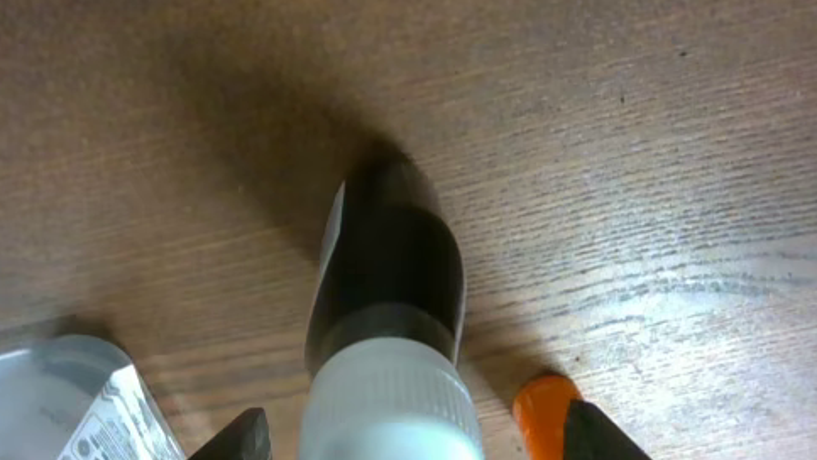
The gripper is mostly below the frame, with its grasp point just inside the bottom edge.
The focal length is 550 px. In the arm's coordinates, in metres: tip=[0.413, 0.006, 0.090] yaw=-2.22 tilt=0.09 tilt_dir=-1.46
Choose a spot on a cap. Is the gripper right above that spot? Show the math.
Cap: pixel (391, 450)
Spot straight below the gripper: (394, 439)
Offset right in the picture ≈ -0.002 m
Offset up in the picture ≈ 0.009 m
Picture right, in the arm's axes = (cos(yaw), sin(yaw)) = (cos(-2.22), sin(-2.22)) = (-0.605, -0.797)
Picture up, in the arm's axes = (-sin(yaw), cos(yaw)) = (0.797, -0.605)
Move = offset right * picture right + offset up * picture up = -0.002 * (-0.605, -0.797) + 0.009 * (0.797, -0.605) = (0.008, -0.004) m
New position = tip + move = (0.413, 0.006) + (0.008, -0.004) = (0.421, 0.002) m
Distance to move = sqrt(0.008^2 + (-0.004)^2) = 0.009 m
Lined up (within 0.02 m)? 0.009 < 0.02, so yes
